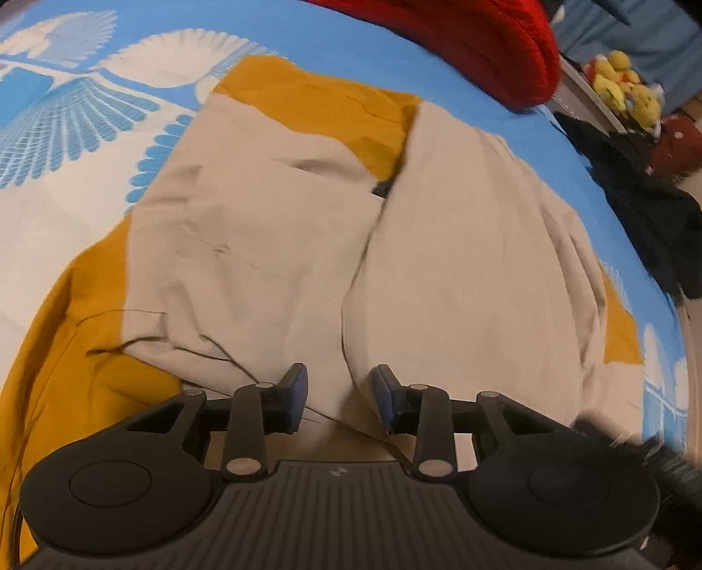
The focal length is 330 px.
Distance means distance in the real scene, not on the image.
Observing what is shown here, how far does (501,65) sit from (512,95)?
66 millimetres

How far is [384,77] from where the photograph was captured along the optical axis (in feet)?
1.115

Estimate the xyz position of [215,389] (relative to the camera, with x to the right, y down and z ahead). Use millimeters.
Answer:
(-59, 44, 139)

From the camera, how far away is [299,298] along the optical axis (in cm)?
16.0

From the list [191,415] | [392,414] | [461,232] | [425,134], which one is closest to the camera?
[191,415]

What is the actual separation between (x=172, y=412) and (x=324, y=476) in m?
0.052

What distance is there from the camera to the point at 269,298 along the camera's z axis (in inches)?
6.11

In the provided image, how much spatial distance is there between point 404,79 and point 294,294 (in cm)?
35.9

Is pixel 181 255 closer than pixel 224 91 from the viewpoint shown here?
Yes

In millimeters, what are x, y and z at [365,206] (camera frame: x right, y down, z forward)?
(13, -52, 192)

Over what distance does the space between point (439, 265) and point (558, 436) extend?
135mm

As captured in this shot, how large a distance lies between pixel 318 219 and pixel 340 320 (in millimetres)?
57

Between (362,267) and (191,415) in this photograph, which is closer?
(191,415)

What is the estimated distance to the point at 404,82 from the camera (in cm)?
35.4

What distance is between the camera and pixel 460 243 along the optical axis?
0.197 metres

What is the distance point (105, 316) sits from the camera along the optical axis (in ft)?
0.433

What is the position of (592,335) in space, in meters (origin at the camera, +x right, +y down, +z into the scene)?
(0.208, 0.035, 0.214)

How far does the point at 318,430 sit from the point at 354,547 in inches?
4.32

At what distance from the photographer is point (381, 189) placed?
8.48 inches

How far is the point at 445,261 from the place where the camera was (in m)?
0.190

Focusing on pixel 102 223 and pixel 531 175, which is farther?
pixel 531 175

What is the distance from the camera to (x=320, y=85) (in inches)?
9.32

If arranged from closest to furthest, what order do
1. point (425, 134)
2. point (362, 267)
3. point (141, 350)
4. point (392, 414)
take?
point (392, 414) → point (141, 350) → point (362, 267) → point (425, 134)
